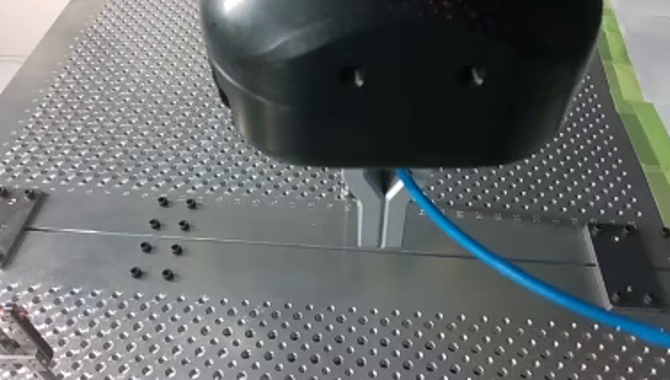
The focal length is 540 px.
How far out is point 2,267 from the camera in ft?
1.711

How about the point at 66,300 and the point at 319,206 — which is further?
the point at 319,206

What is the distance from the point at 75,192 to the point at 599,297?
1.786ft

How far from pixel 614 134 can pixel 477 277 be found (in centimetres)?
29.0

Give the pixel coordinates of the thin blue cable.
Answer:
(528, 283)

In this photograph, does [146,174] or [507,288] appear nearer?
[507,288]

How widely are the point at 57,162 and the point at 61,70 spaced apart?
0.590ft

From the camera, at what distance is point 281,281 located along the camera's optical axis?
0.513 meters

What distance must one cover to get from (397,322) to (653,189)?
0.340 meters

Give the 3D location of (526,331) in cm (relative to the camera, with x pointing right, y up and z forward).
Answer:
(17.2, -12.7, 48.0)

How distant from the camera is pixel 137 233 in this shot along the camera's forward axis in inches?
21.70

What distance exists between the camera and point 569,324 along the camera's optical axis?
48.5 cm

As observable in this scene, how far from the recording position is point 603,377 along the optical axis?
0.451 metres

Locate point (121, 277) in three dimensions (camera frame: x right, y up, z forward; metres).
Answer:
(-0.203, -0.084, 0.515)

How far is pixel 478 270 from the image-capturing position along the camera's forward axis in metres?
0.524

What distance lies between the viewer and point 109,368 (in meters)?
0.453

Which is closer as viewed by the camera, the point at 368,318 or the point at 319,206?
the point at 368,318

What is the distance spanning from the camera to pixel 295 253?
536mm
